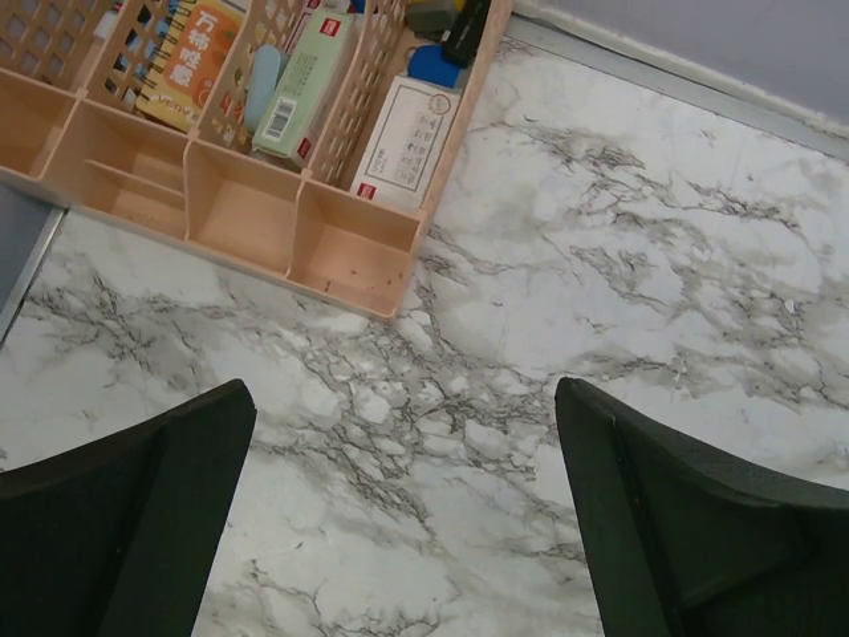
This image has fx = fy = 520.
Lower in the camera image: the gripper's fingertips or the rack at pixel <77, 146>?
The gripper's fingertips are lower in the camera image.
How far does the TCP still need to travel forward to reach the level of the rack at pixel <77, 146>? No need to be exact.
It's 9 inches.
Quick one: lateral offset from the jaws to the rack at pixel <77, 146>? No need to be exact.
My estimate is 9 inches left.
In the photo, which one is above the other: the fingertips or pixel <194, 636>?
The fingertips appear above pixel <194, 636> in the photo.
